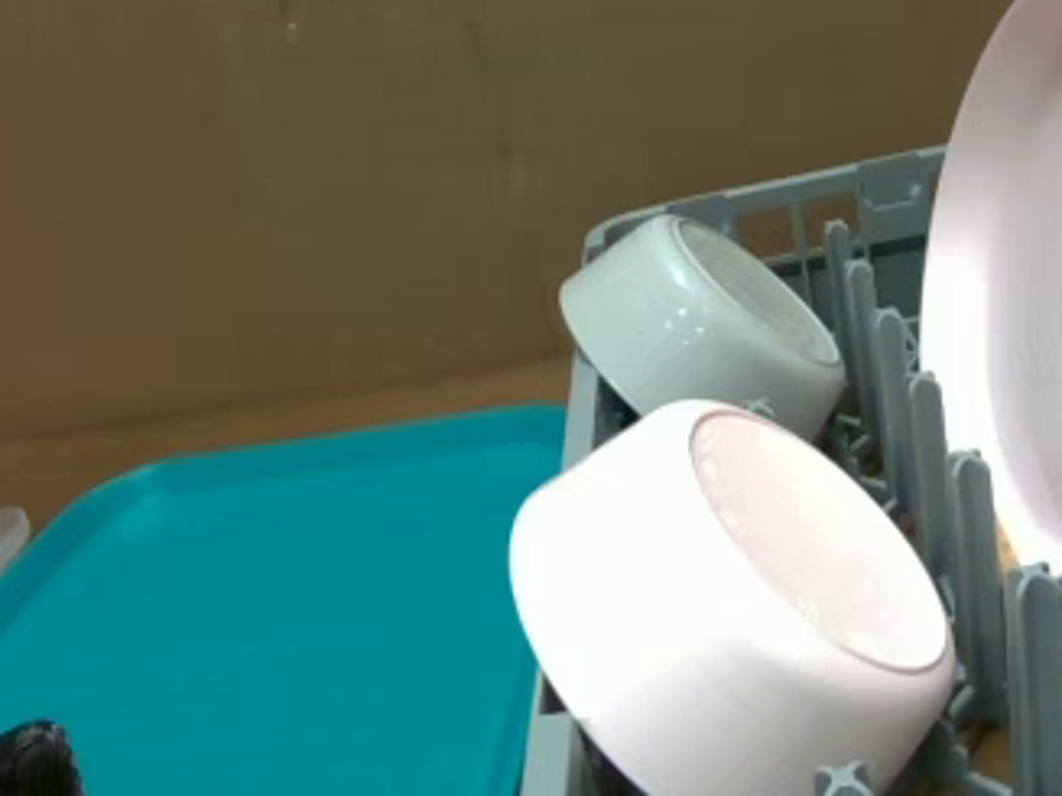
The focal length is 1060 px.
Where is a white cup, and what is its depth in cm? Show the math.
Pixel: (732, 612)
Opposite edges: (577, 465), (889, 778)
Size in the image = sqrt((889 - 577)**2 + (778 - 465)**2) = 442 px
Real size ~ 10.1 cm
Distance = focal length * real size / size in the image = 1060 * 10.1 / 442 = 24.2 cm
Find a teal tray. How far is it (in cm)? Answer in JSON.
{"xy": [248, 622], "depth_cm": 46.5}
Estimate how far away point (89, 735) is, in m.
0.42
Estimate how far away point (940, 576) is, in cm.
35.9
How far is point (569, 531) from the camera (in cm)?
25.0
